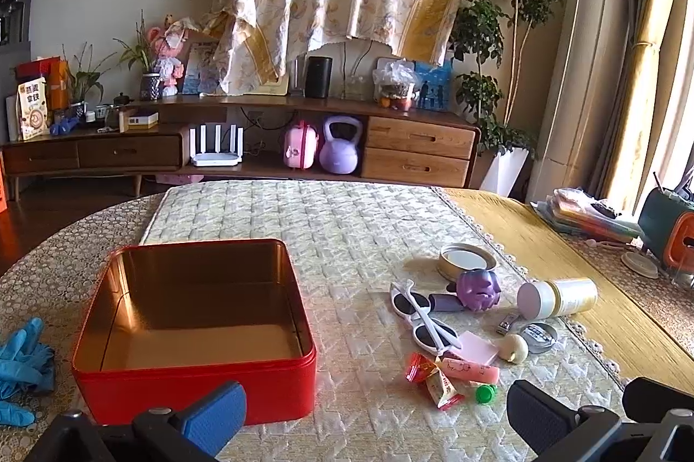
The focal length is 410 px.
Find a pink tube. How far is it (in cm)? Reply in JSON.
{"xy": [458, 370], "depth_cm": 35.0}
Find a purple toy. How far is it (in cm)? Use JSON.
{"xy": [477, 289], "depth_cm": 43.3}
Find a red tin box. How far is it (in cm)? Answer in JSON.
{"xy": [180, 320], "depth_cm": 36.6}
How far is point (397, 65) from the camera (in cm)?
167.5
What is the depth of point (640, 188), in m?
1.634
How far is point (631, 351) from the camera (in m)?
0.431
